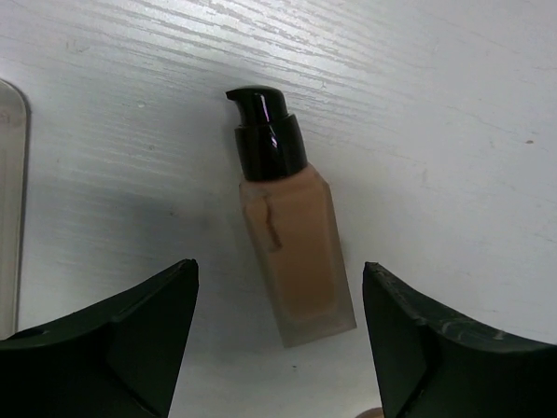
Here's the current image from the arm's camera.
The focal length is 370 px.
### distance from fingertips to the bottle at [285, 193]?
37 millimeters

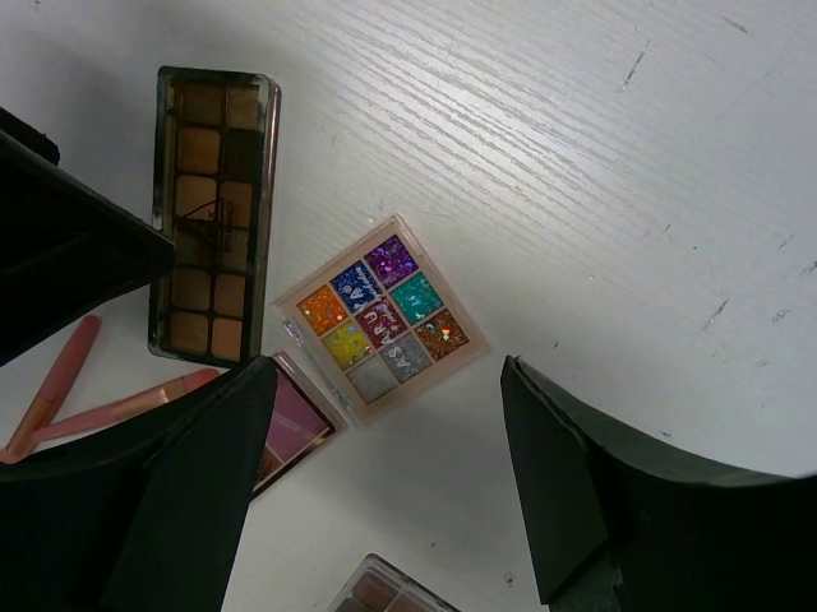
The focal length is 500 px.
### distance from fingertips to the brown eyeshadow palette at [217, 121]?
143 millimeters

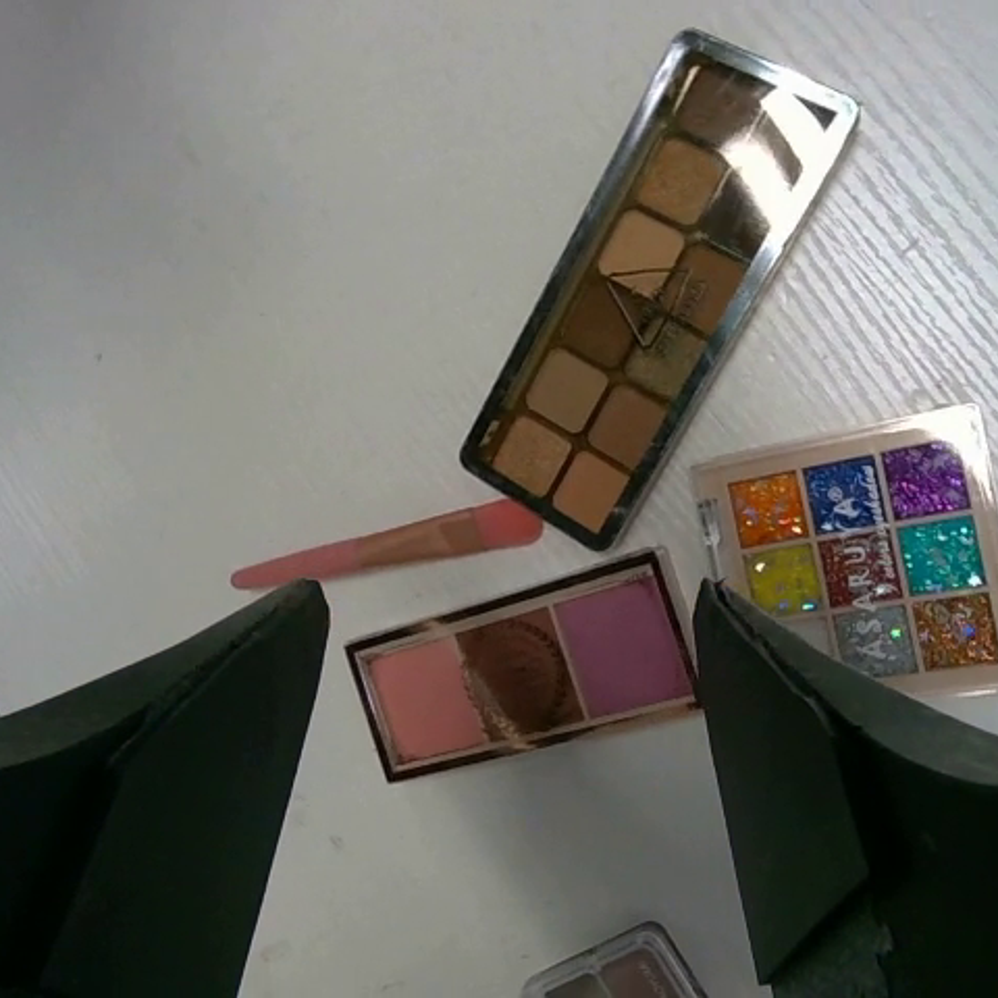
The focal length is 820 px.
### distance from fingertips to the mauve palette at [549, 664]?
90 millimeters

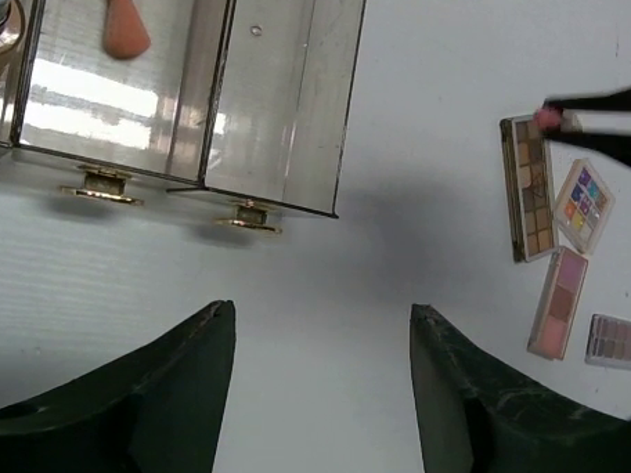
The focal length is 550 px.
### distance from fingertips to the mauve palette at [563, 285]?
443 millimeters

